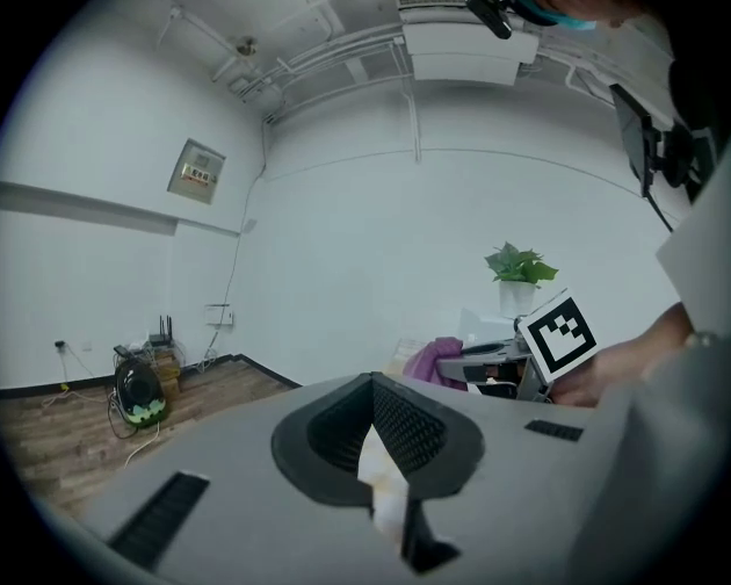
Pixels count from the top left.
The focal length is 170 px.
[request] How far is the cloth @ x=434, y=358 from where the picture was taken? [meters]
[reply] 0.234 meters
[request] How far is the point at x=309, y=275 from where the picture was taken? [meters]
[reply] 1.402 meters
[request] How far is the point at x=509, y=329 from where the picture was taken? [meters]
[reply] 0.355 meters
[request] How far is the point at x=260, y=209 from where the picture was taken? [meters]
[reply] 1.649 meters
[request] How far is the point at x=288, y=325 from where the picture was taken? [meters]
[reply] 1.489 meters
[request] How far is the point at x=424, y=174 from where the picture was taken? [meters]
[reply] 1.085 meters
